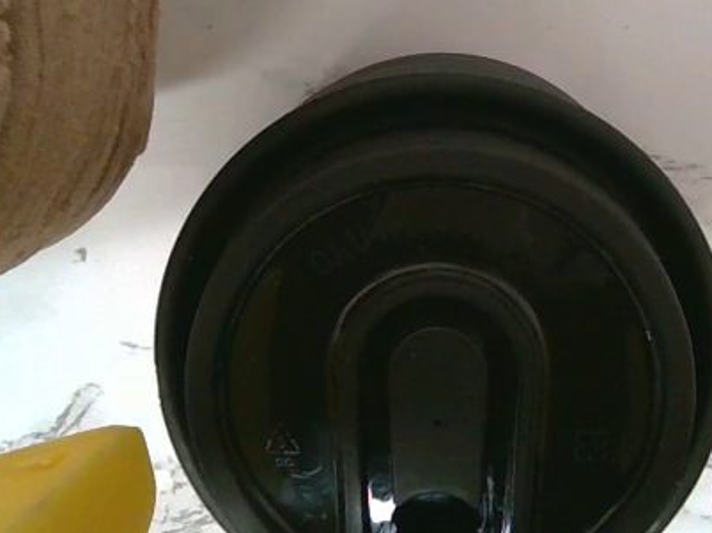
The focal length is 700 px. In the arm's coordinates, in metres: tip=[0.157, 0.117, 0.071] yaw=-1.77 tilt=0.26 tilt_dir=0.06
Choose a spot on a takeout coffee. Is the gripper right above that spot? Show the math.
Takeout coffee: at (440, 351)
Spot straight below the gripper: (435, 447)
Offset right in the picture ~ 0.001 m
Offset up in the picture ~ 0.015 m
Picture right, in the arm's axes = (cos(yaw), sin(yaw)) = (cos(-1.77), sin(-1.77)) = (-0.198, -0.980)
Picture up, in the arm's axes = (-sin(yaw), cos(yaw)) = (0.980, -0.198)
Move = offset right * picture right + offset up * picture up = 0.001 * (-0.198, -0.980) + 0.015 * (0.980, -0.198) = (0.015, -0.004) m
Goal = tip + move = (0.157, 0.117) + (0.015, -0.004) = (0.172, 0.113) m
Length of the move = sqrt(0.015**2 + (-0.004)**2) = 0.016 m
Lined up (within 0.02 m)? 0.016 < 0.02, so yes
